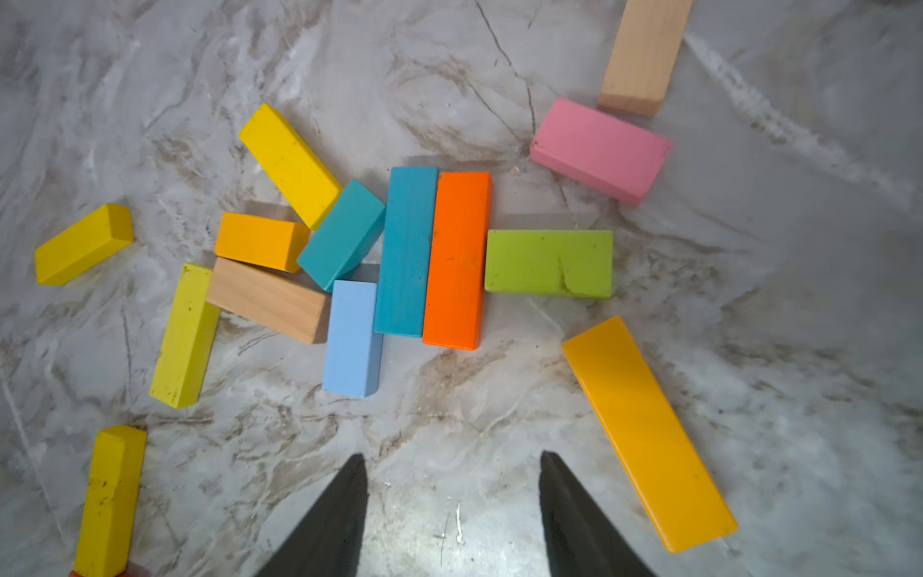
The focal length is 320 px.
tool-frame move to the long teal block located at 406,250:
28 millimetres to the left, 24 millimetres up, 106 millimetres forward.
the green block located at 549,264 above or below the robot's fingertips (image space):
Above.
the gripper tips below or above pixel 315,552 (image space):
Above.
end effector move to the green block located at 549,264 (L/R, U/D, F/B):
45 millimetres to the right, 26 millimetres up, 84 millimetres forward.
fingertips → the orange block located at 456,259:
100 millimetres.
